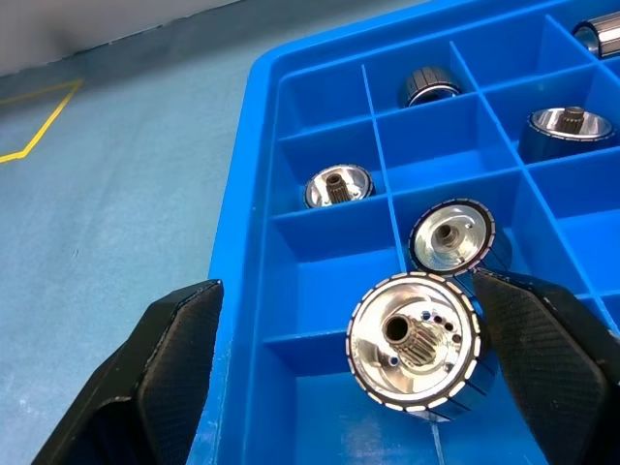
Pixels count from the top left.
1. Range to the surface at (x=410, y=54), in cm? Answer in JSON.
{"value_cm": 21.0}
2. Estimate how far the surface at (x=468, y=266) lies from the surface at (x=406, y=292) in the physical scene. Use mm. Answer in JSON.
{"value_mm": 33}
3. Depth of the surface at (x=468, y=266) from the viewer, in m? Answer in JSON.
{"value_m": 0.143}
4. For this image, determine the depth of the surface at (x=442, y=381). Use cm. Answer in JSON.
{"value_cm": 10.9}
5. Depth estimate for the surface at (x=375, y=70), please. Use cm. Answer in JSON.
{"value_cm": 21.7}
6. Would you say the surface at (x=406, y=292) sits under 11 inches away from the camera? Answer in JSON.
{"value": true}
